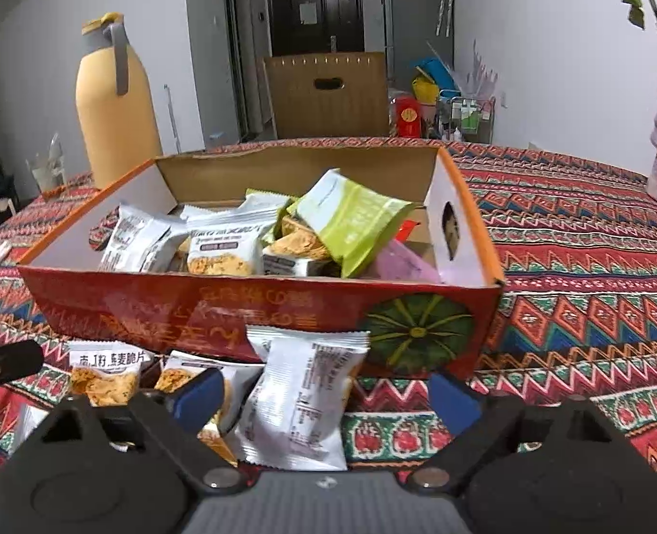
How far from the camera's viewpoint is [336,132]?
3.604 feet

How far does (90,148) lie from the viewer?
493 millimetres

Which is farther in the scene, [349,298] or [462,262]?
[462,262]

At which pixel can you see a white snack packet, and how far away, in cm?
[301, 398], 14.9 cm

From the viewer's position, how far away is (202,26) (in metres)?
2.295

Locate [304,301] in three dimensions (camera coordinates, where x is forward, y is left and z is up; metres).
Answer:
(0.164, 0.011, -0.016)

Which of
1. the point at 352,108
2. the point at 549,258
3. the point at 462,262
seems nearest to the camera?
the point at 462,262

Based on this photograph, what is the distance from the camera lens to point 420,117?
174.4 centimetres

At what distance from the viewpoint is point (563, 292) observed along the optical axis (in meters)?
0.244

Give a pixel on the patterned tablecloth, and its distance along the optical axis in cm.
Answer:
(591, 288), 24.6 cm

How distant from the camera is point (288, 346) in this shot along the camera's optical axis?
16.2cm

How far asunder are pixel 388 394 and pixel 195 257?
131mm

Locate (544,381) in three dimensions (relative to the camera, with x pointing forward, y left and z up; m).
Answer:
(0.179, -0.131, -0.067)

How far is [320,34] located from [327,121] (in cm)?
379.1

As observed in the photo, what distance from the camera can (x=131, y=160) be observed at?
20.44 inches

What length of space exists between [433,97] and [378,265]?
2454 millimetres

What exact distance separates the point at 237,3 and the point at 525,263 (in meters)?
4.028

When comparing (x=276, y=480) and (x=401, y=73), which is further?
(x=401, y=73)

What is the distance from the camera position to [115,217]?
31.1 cm

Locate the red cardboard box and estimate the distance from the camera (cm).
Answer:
(212,312), 17.9 cm
